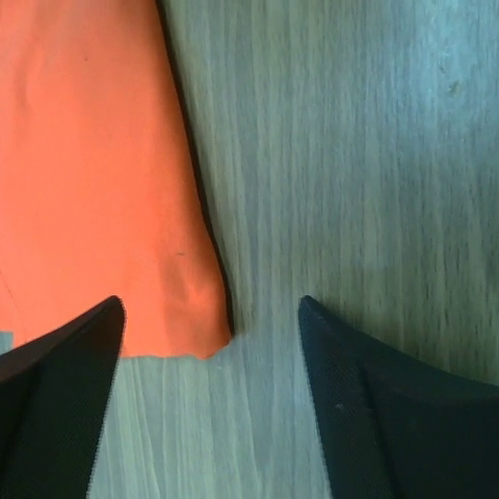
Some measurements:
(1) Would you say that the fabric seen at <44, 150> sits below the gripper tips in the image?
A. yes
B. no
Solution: B
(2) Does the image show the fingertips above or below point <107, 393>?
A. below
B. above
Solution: B
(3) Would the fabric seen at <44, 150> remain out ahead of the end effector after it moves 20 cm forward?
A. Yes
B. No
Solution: B
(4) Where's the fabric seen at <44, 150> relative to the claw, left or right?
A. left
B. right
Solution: A
